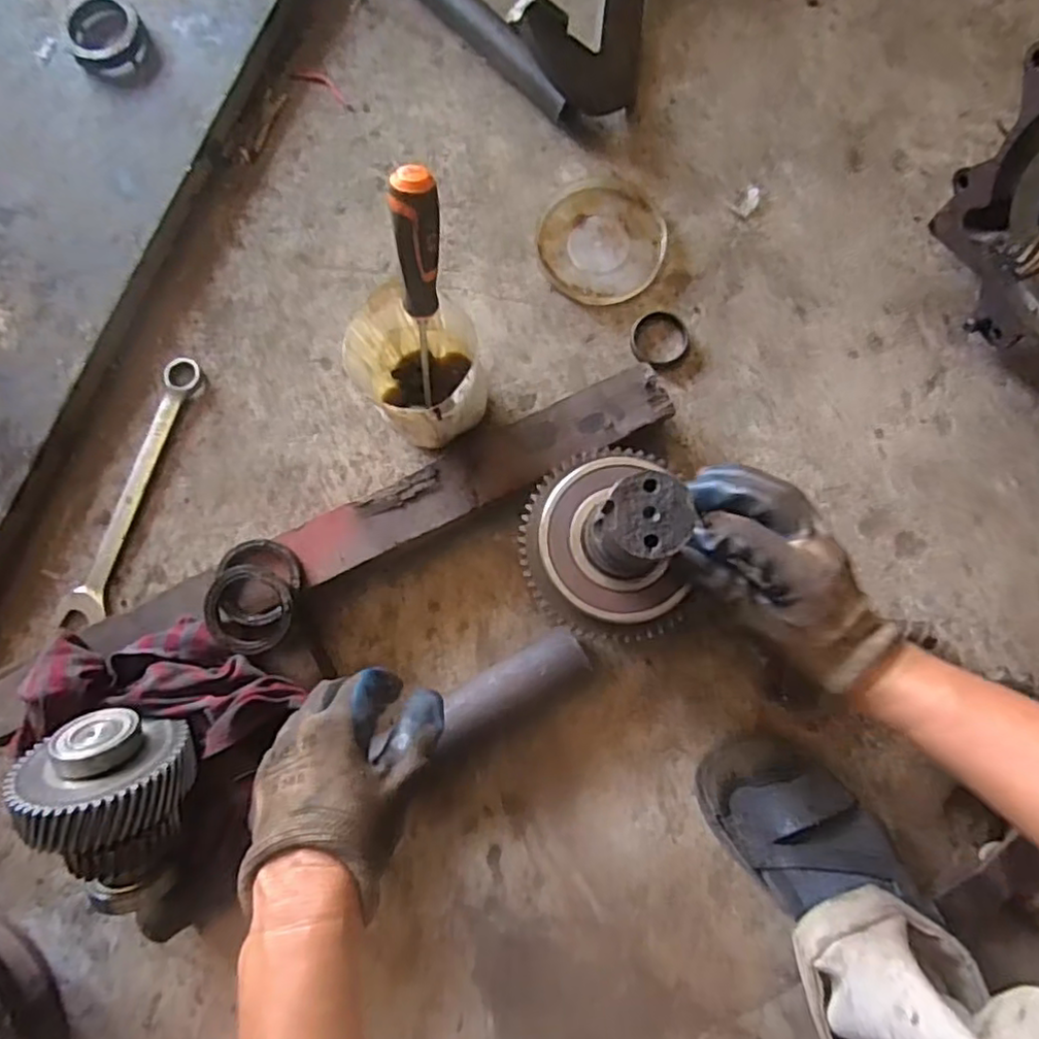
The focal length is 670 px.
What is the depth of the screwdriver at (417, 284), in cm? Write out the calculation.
Edge pixels: (399, 165), (433, 405)
True span across the line of sight ≈ 16.9 cm
Span in the image = √((433 - 399)² + (405 - 165)²) = 242 px
Distance = focal length × true span / span in the image = 670 × 16.9 / 242 = 46.8 cm
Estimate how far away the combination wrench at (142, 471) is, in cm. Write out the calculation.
Edge pixels: (193, 359), (75, 627)
True span across the line of sight ≈ 25.5 cm
Span in the image = √((193 - 75)² + (627 - 359)²) = 293 px
Distance = focal length × true span / span in the image = 670 × 25.5 / 293 = 58.3 cm
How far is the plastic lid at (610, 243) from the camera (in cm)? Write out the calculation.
Edge pixels: (535, 243), (668, 243)
True span across the line of sight ≈ 12.1 cm
Span in the image = 668 - 535 = 133 px
Distance = focal length × true span / span in the image = 670 × 12.1 / 133 = 61.0 cm
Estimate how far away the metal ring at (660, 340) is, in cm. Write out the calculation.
Edge pixels: (630, 340), (690, 340)
True span across the line of sight ≈ 5.4 cm
Span in the image = 690 - 630 = 60 px
Distance = focal length × true span / span in the image = 670 × 5.4 / 60 = 60.3 cm
